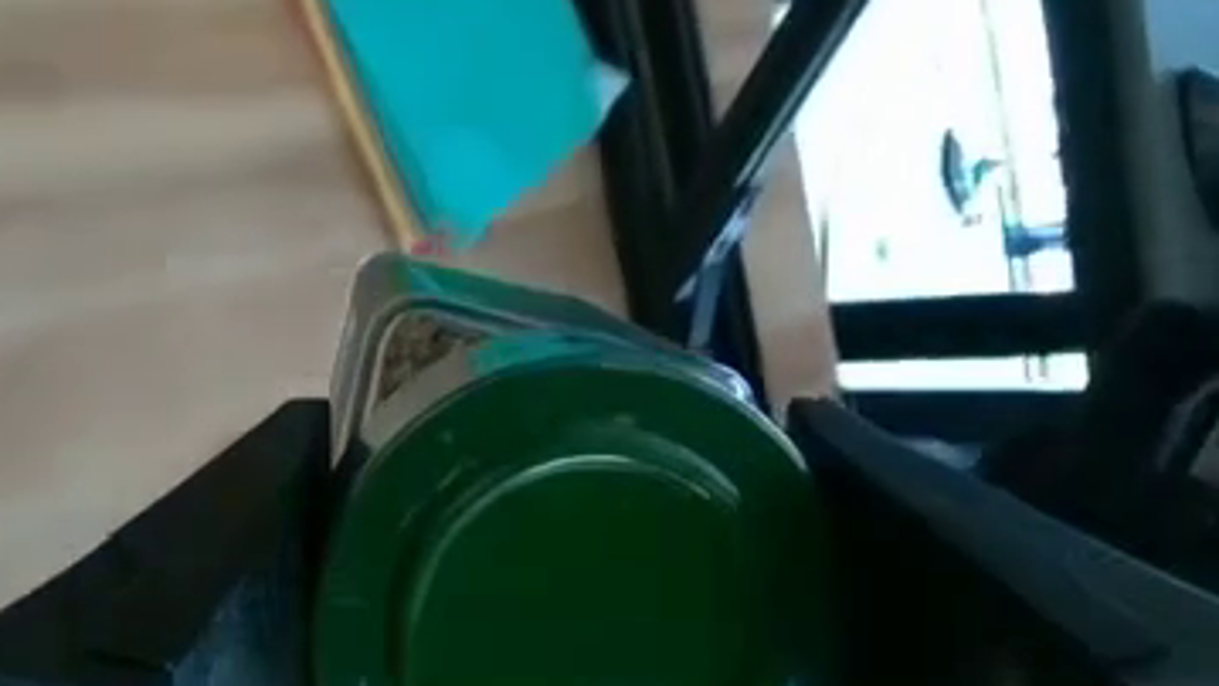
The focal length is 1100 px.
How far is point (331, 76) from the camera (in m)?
0.380
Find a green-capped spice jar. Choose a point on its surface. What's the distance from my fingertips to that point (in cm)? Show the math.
Where the fingertips would meet: at (564, 442), depth ≈ 10.9 cm
Green-capped spice jar: at (568, 592), depth ≈ 8.4 cm
Ahead = object depth - fingertip depth = 8.4 - 10.9 = -2.5 cm
Right of the fingertips ≈ -0.2 cm
Down from the fingertips ≈ 0.7 cm
Total distance = sqrt(ahead^2 + right^2 + down^2) = sqrt((-2.5)^2 + (-0.2)^2 + 0.7^2) = 2.6 cm
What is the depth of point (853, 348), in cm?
121.8
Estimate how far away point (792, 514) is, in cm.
8.7
